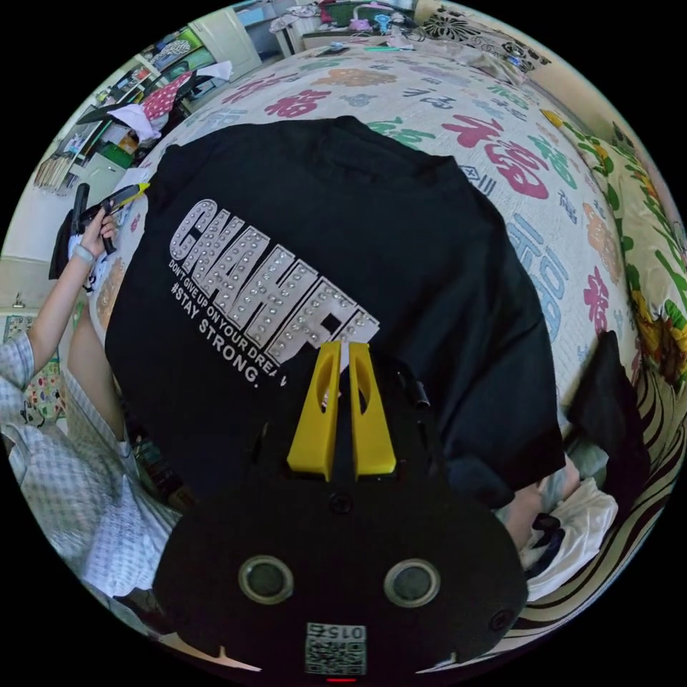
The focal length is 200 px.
At which pixel can you see the black t-shirt, and how far away, in mm?
(373, 237), 189 mm
Work out how far point (245, 238) is from point (407, 307). I need it in mm.
205 mm
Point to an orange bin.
not visible
